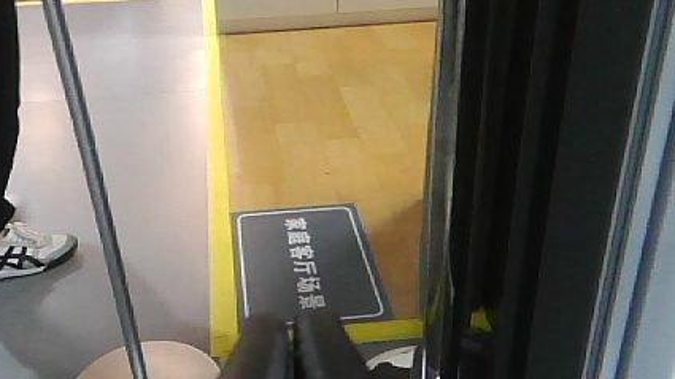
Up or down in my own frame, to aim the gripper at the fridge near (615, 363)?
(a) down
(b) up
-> (a)
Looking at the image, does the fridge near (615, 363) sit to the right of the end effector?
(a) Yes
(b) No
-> (a)
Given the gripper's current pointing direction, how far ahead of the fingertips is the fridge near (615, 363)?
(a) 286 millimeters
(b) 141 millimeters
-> (a)
